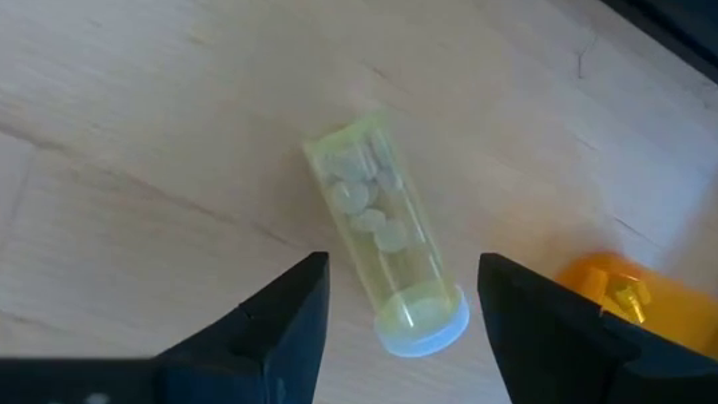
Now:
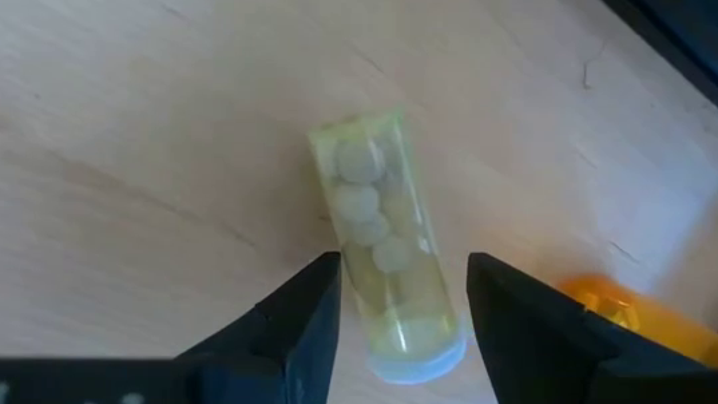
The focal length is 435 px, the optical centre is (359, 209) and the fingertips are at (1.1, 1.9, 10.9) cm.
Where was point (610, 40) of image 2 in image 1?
[602, 30]
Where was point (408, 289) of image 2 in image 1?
[410, 275]
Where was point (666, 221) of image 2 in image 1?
[671, 197]
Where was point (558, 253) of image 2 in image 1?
[564, 233]
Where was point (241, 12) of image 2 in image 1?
[253, 36]
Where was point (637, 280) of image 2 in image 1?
[644, 255]
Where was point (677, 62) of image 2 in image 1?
[671, 46]
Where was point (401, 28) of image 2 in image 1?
[399, 37]
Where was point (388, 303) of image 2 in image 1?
[392, 289]
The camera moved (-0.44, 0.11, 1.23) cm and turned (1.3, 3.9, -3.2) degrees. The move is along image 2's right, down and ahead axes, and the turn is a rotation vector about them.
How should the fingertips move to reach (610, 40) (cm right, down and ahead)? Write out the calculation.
Same point in image 1: (602, 30)
Lens distortion: small
With the camera's turn undone = (602, 30) rotated by (-1.3, -3.9, 3.2) degrees = (571, 60)
Shift in x = 571 - 610 = -39 px
Pixels from centre = 571 - 359 = 212 px
Depth = (focal length · move right - pixels from centre · move ahead) / shift = (435 · (-0.44) - 212 · 1.23) / (-39) = (-191.4 - 260.76) / (-39) = -452.16 / (-39) = 11.6 cm
Right of the camera = (x - centre x) · depth / focal length = (610 - 359) · 11.6 / 435 = 6.7 cm
Down from the camera = (y - centre y) · depth / focal length = (40 - 209) · 11.6 / 435 = -4.5 cm
From the fingertips = (right, down, depth) - fingertips = (6.7, -4.5, 11.6) - (1.1, 1.9, 10.9) = (5.6, -6.4, 0.7) cm
Between the fingers? no
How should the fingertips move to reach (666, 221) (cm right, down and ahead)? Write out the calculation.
Same point in image 1: (671, 197)
Lens distortion: small
With the camera's turn undone = (671, 197) rotated by (-1.3, -3.9, 3.2) degrees = (628, 223)
Shift in x = 628 - 666 = -38 px
Pixels from centre = 628 - 359 = 269 px
Depth = (focal length · move right - pixels from centre · move ahead) / shift = (435 · (-0.44) - 269 · 1.23) / (-38) = (-191.4 - 330.87) / (-38) = -522.27 / (-38) = 13.7 cm
Right of the camera = (x - centre x) · depth / focal length = (666 - 359) · 13.7 / 435 = 9.7 cm
Down from the camera = (y - centre y) · depth / focal length = (221 - 209) · 13.7 / 435 = 0.4 cm
From the fingertips = (right, down, depth) - fingertips = (9.7, 0.4, 13.7) - (1.1, 1.9, 10.9) = (8.6, -1.5, 2.8) cm
Between the fingers? no
